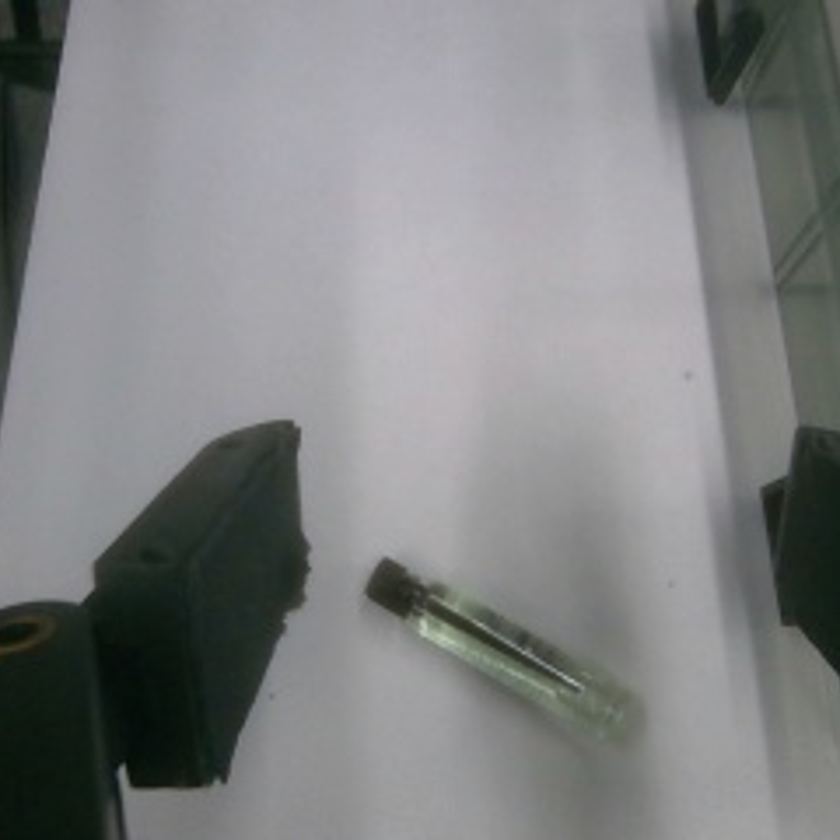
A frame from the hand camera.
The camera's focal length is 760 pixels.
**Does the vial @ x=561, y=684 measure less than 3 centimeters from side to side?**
Yes

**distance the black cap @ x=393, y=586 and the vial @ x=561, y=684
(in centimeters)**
Roughly 3.6 centimeters

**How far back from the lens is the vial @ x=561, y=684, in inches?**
Roughly 5.6 inches

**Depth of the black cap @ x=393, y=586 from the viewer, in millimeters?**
Roughly 145 millimeters

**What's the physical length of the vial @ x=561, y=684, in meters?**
Roughly 0.055 meters

